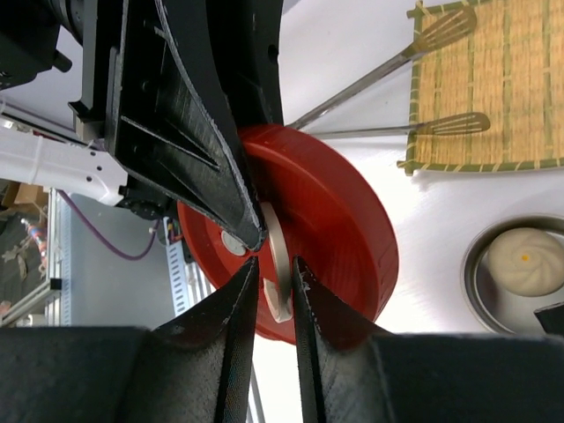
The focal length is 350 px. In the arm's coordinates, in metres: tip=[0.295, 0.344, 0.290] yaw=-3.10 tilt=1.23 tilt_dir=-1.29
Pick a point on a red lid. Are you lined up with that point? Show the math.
Red lid: at (333, 219)
Spot straight below the gripper: (415, 293)
Error right in the image ≈ 0.032 m, after correcting for the viewing angle (in raw pixels, the point is left of the landing spot)
Error up in the image ≈ 0.013 m
Image right, in the arm's axes = (cos(yaw), sin(yaw)) = (cos(-3.10), sin(-3.10)) = (-0.999, -0.042)
Image up, in the arm's axes = (-sin(yaw), cos(yaw)) = (0.042, -0.999)
Move = error right · image right + error up · image up = 0.032 · (-0.999, -0.042) + 0.013 · (0.042, -0.999) = (-0.031, -0.014) m
Goal = tip + move = (0.295, 0.344) + (-0.031, -0.014) = (0.264, 0.330) m
Length of the move = √((-0.031)² + (-0.014)²) = 0.034 m
Lined up (within 0.02 m)? 0.034 ≥ 0.02, so no
